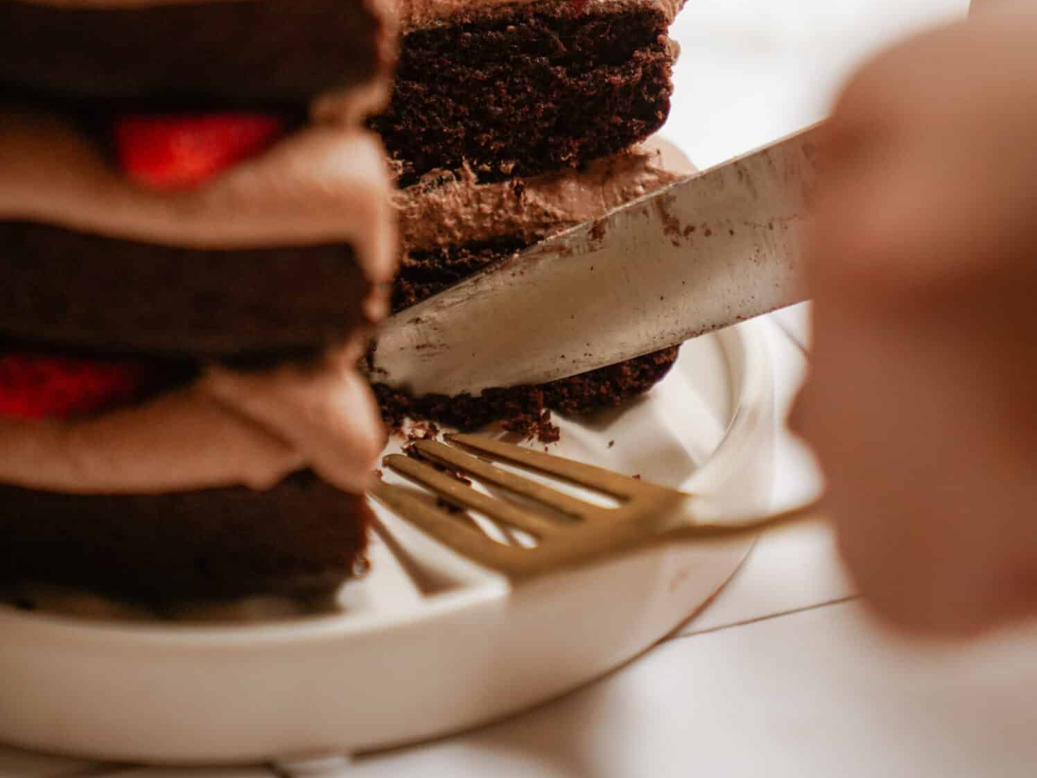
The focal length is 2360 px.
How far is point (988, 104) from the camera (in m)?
0.242
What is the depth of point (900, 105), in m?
0.248
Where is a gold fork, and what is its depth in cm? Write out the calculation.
Pixel: (547, 508)
Endpoints: (373, 487), (816, 519)
Size in pixels = sqrt((816 - 373)^2 + (519 - 487)^2) = 444 px
True size: about 6.2 cm
Depth = focal length * true size / size in pixels = 2360 * 6.2 / 444 = 33.0 cm
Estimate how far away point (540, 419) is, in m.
0.388
